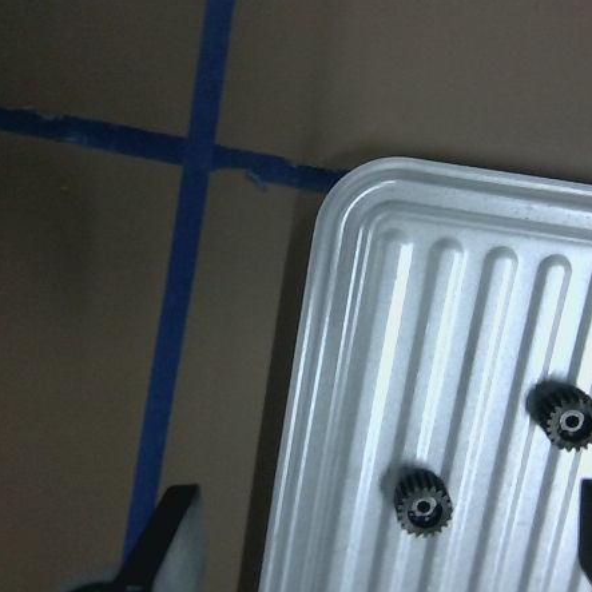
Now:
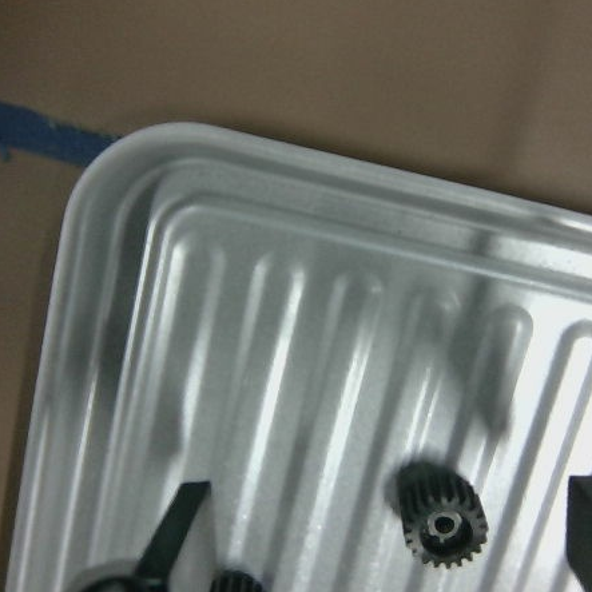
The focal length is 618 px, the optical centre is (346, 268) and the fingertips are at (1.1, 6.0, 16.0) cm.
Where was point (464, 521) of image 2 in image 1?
[587, 417]
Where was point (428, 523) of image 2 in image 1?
[560, 421]
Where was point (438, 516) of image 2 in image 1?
[568, 416]
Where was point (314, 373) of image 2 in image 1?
[473, 322]
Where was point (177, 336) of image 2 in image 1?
[380, 300]
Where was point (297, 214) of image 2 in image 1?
[457, 211]
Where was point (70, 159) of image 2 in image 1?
[305, 187]
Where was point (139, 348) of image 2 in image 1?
[354, 310]
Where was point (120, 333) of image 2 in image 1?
[342, 301]
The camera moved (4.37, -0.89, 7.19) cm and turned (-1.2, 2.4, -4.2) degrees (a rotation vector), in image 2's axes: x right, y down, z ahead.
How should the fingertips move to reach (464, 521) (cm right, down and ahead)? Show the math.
Same point in image 1: (587, 417)
Lens distortion: small
Without the rotation = (587, 417) rotated by (1.2, -2.4, 4.2) degrees = (546, 417)
Disparity in y = 417 - 521 = -104 px
Pixels from centre = 417 - 268 = 149 px
Depth = (focal length · move down - pixels from centre · move ahead) / disparity = (618 · (-0.89) - 149 · 7.19) / (-104) = (-550.02 - 1071.31) / (-104) = -1621.33 / (-104) = 15.6 cm
Right of the camera = (x - centre x) · depth / focal length = (464 - 346) · 15.6 / 618 = 3.0 cm
Down from the camera = (y - centre y) · depth / focal length = (521 - 268) · 15.6 / 618 = 6.4 cm
Offset = (right, down, depth) - fingertips = (3.0, 6.4, 15.6) - (1.1, 6.0, 16.0) = (1.9, 0.4, -0.4) cm
If I closed now, would that point be between the fingertips? yes
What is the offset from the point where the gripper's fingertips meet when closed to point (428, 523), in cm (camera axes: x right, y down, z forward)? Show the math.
Same point in image 1: (560, 421)
Lens distortion: small
Without the rotation = (560, 421) rotated by (1.2, -2.4, 4.2) degrees = (519, 419)
Disparity in y = 419 - 523 = -104 px
Pixels from centre = 419 - 268 = 151 px
Depth = (focal length · move down - pixels from centre · move ahead) / disparity = (618 · (-0.89) - 151 · 7.19) / (-104) = (-550.02 - 1085.69) / (-104) = -1635.71 / (-104) = 15.7 cm
Right of the camera = (x - centre x) · depth / focal length = (428 - 346) · 15.7 / 618 = 2.1 cm
Down from the camera = (y - centre y) · depth / focal length = (523 - 268) · 15.7 / 618 = 6.5 cm
Offset = (right, down, depth) - fingertips = (2.1, 6.5, 15.7) - (1.1, 6.0, 16.0) = (1.0, 0.5, -0.3) cm
If I closed now, would that point be between the fingertips? yes
